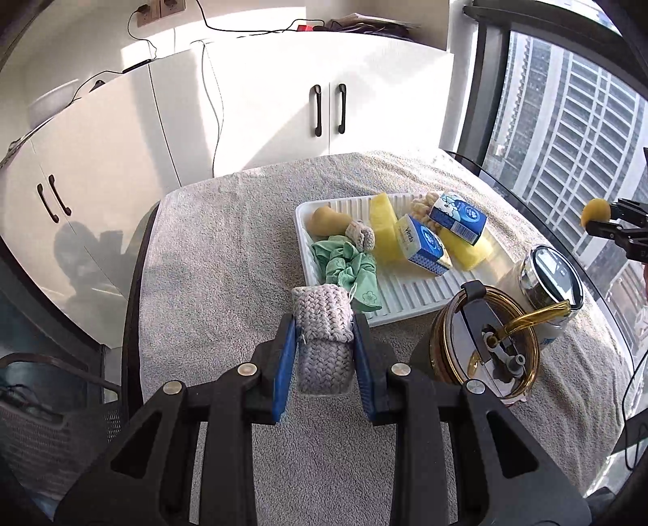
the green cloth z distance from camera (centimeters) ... 25.7
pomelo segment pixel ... no pomelo segment in view
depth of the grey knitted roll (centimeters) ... 10.6
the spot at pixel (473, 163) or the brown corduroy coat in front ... brown corduroy coat not visible
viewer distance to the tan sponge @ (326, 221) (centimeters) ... 31.3
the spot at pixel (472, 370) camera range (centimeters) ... 11.4
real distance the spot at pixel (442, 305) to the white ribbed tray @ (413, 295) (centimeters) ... 4.5
